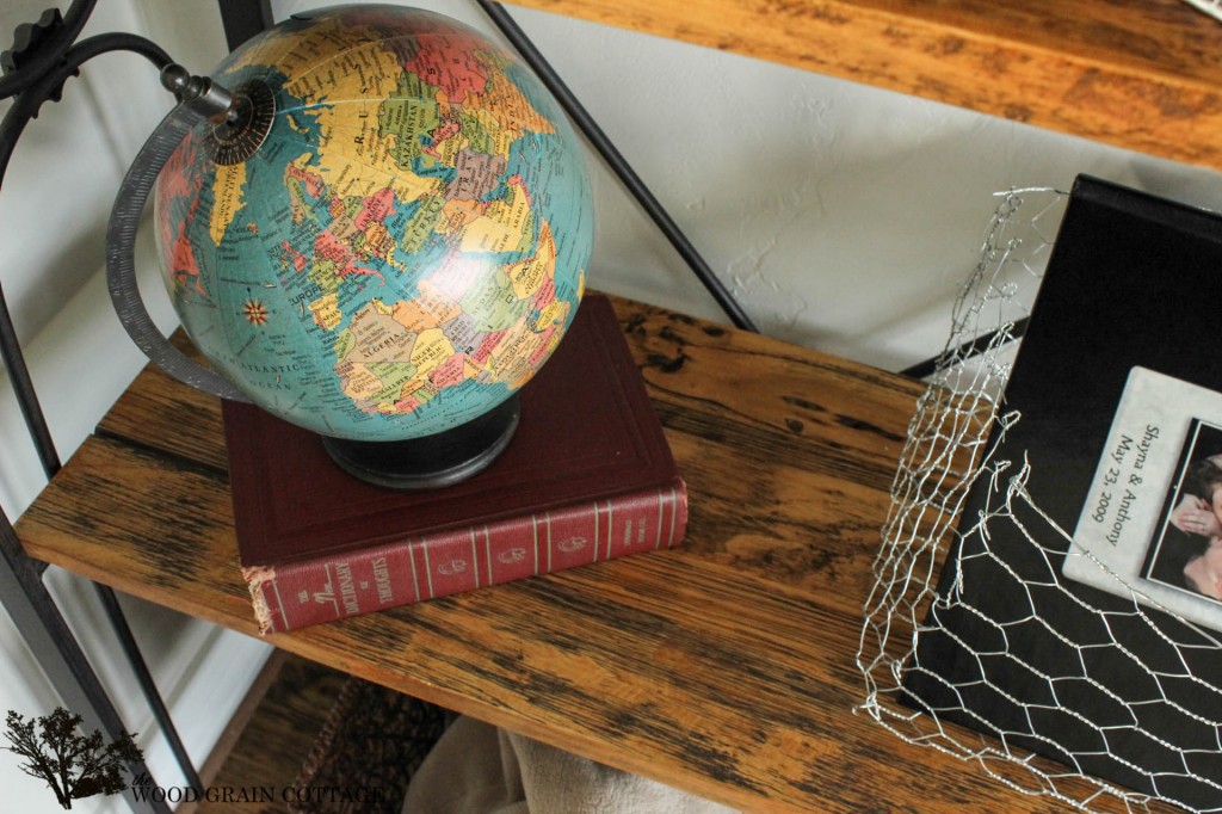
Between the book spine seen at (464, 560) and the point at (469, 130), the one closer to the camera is the point at (469, 130).
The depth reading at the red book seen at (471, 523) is 829 mm.
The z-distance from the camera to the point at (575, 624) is 850 mm.
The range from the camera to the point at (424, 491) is 843 mm.
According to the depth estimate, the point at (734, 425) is 943 mm from the camera.
